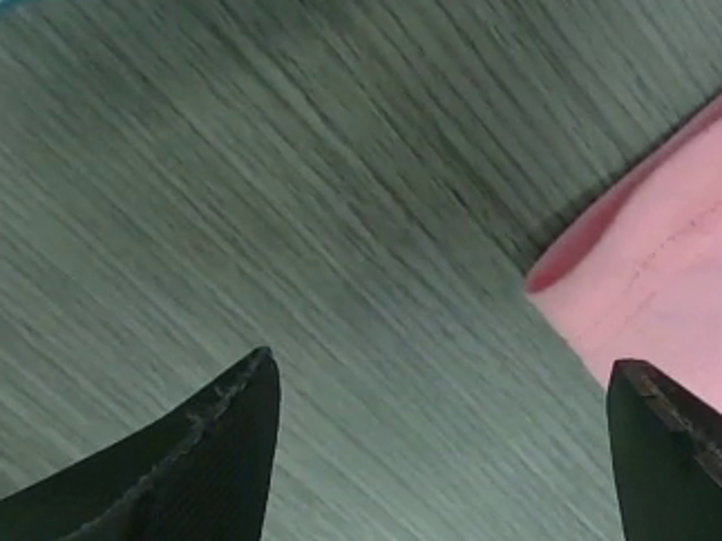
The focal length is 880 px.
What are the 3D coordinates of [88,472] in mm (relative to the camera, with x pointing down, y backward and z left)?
(22, -100, 30)

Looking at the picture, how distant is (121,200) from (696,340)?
0.391 ft

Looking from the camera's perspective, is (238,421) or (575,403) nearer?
(238,421)

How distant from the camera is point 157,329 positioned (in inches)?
7.04

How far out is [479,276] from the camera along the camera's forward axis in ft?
0.576

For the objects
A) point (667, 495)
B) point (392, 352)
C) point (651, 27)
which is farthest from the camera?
point (392, 352)

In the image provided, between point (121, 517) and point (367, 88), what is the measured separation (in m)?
0.099

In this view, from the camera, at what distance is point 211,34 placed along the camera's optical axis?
0.161 metres

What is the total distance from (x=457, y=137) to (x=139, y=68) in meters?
0.059

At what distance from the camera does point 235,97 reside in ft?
0.539

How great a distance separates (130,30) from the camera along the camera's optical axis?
0.527ft

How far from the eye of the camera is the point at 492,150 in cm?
16.8

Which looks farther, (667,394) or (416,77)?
(416,77)

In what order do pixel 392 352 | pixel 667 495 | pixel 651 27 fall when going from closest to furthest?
pixel 667 495 < pixel 651 27 < pixel 392 352

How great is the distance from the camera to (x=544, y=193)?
6.70 inches

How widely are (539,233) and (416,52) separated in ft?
0.141

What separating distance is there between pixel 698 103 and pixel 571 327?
5.2 centimetres

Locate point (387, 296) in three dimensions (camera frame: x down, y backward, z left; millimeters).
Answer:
(5, -177, -6)

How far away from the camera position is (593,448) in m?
0.188

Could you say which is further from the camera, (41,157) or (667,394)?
(41,157)

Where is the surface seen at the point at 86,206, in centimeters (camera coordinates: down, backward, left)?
(-1.2, -17.1, 5.1)

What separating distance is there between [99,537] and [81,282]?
103mm

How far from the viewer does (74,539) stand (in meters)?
0.078
